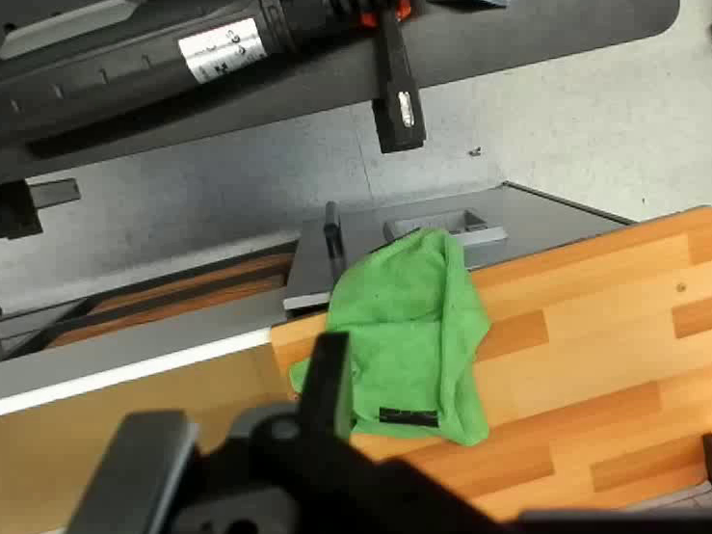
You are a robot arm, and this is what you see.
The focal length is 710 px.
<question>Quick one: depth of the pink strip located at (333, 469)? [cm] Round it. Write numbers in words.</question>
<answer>Pink strip not visible</answer>
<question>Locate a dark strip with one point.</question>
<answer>(409, 416)</answer>
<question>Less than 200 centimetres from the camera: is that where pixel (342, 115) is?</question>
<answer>Yes</answer>
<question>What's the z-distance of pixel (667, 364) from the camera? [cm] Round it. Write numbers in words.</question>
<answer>Fifty-eight centimetres</answer>
